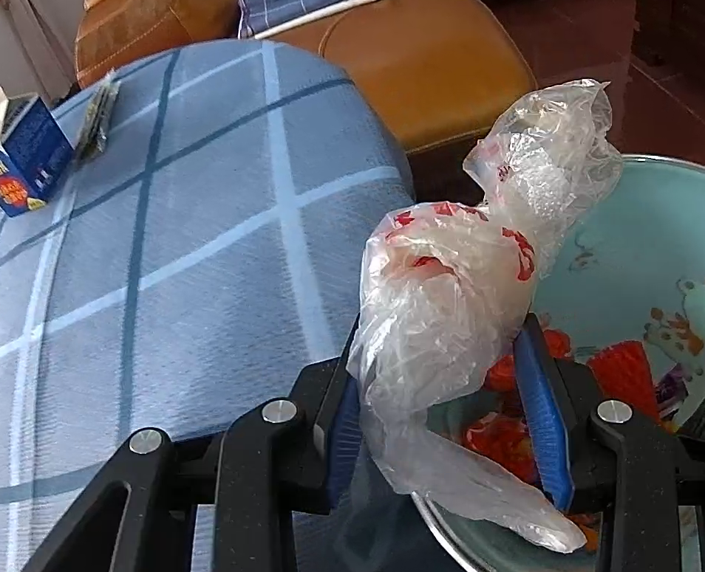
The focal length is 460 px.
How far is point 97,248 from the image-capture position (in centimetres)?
27.1

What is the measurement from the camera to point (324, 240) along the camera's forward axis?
0.665ft

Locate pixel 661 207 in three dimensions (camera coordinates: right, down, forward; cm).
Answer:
(16.8, -3.9, 20.6)

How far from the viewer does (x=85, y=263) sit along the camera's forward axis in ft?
0.874

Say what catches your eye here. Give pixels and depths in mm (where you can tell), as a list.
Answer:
- teal basin [652, 232]: 223 mm
- dark wrapper [97, 117]: 367 mm
- blue checked table [112, 261]: 258 mm
- blue carton [12, 165]
- crumpled clear plastic bag [482, 261]

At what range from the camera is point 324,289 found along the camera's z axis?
0.188m

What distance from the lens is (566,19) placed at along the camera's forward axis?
1.351 m

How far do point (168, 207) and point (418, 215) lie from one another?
210 millimetres

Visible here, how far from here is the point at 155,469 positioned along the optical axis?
0.070 m

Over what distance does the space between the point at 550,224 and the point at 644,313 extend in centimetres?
22.3

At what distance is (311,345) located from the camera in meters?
0.175

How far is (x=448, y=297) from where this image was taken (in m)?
0.095

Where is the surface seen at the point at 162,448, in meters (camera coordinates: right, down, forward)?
(-0.036, 0.030, 0.075)

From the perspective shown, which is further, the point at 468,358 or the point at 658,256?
the point at 658,256

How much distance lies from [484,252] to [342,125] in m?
0.175

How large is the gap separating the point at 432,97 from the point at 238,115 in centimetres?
49.1

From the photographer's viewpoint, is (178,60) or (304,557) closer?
(304,557)
